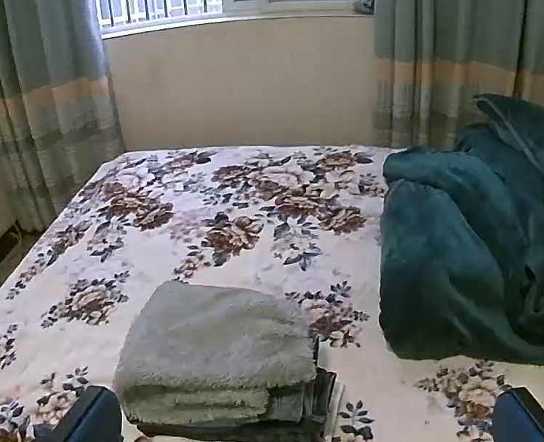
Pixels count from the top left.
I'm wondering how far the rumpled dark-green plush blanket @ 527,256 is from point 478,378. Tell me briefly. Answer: Roughly 0.248 metres.
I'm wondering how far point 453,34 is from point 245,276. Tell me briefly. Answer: Roughly 1.136 metres.
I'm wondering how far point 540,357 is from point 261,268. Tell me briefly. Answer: Roughly 0.651 metres.
